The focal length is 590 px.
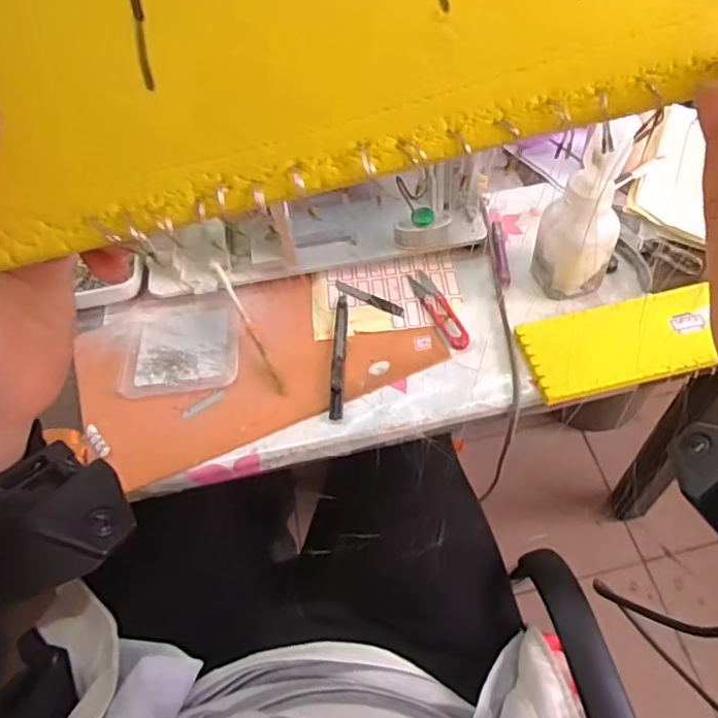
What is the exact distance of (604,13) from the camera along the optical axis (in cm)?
13.1

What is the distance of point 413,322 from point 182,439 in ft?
0.765

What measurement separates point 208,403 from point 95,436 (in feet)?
0.316

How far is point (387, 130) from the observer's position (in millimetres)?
141

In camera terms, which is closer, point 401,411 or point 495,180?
point 401,411

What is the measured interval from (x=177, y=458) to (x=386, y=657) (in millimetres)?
229

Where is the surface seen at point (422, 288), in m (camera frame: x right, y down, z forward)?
(0.065, -0.075, 0.582)

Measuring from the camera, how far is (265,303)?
0.592 meters

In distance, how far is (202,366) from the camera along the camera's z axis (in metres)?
0.557

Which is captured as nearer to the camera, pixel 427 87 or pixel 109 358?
pixel 427 87

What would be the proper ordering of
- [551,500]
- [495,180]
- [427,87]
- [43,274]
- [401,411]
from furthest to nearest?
[551,500], [495,180], [401,411], [43,274], [427,87]

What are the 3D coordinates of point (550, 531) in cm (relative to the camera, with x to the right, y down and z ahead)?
(36.3, 31.7, 110.8)

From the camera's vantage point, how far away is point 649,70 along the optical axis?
0.134m

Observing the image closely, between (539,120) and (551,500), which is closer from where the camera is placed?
(539,120)

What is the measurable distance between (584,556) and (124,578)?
816 millimetres

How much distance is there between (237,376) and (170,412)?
0.065 metres

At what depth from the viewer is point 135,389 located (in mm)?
549

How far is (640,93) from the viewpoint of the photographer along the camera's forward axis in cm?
13.5

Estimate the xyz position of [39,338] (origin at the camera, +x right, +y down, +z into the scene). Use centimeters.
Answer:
(-10.7, -0.8, 20.5)

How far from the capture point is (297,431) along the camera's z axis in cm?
51.7

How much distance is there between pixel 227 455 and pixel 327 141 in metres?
0.402

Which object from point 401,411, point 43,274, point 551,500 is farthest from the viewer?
point 551,500

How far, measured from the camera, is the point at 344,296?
58.8 cm
